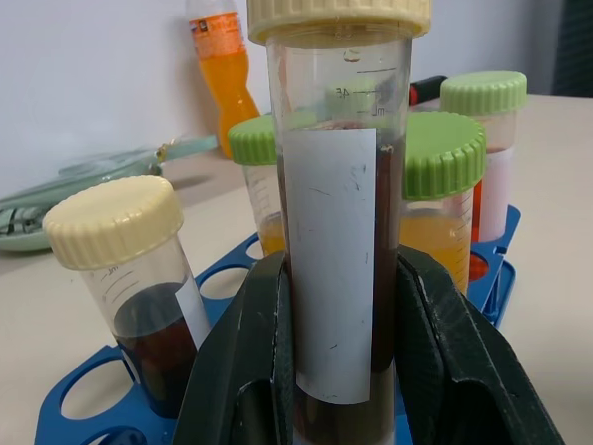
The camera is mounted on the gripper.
Now determine: the spot at pixel x=316, y=52 or the spot at pixel x=433, y=242, which is farther from the camera?
spot at pixel x=433, y=242
Could you estimate how far the spot at pixel x=415, y=313 is from the camera? In cm, please. Just the number.
6.9
nearer the camera? the spot at pixel x=429, y=163 or the spot at pixel x=353, y=197
spot at pixel x=353, y=197
What's the spatial distance between the spot at pixel x=314, y=333 and the spot at pixel x=433, y=242? In cm, please. Just the number.
6.8
How much distance separates the camera from the spot at pixel x=314, y=333? In cm, please. Just the number.
7.9
what depth is the spot at pixel x=437, y=236 at
In cm, please. Just the number.
13.0
Straight-line distance, the spot at pixel x=353, y=197 to the spot at pixel x=415, y=313? In cm, please. Just the number.
2.3
